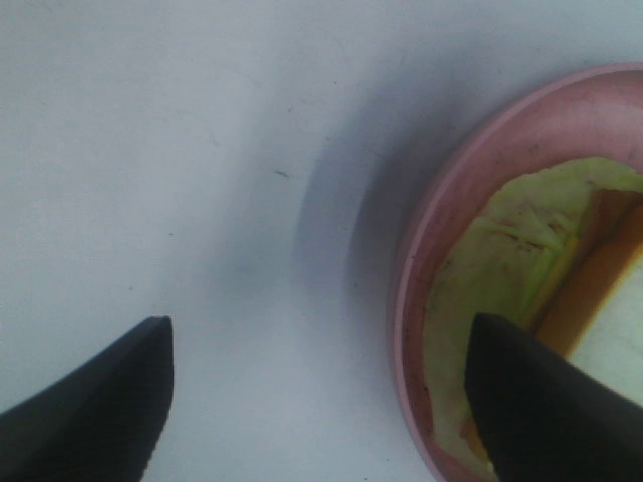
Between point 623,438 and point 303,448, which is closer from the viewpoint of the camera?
point 623,438

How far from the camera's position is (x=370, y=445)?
0.766 ft

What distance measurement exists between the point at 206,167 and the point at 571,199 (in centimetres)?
15.0

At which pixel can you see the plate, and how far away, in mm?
[442, 211], 210 mm

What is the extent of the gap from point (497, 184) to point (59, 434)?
18.8cm

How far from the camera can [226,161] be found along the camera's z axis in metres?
0.201

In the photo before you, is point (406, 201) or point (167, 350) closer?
point (167, 350)

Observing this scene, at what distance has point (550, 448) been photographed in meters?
0.085

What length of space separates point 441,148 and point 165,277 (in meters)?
0.129

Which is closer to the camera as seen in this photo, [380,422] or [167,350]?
[167,350]

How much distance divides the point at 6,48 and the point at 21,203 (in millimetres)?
55

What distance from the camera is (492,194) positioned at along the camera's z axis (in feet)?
0.703

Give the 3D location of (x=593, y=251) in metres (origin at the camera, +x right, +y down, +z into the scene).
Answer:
(0.106, 0.012, 0.196)

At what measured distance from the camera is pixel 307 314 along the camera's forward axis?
21.8 cm

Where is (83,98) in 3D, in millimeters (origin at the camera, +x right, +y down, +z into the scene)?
(-87, -45, 186)

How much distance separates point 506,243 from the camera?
0.691 feet

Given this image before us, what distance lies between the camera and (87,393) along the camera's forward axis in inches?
3.23

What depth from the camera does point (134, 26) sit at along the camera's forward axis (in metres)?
0.186
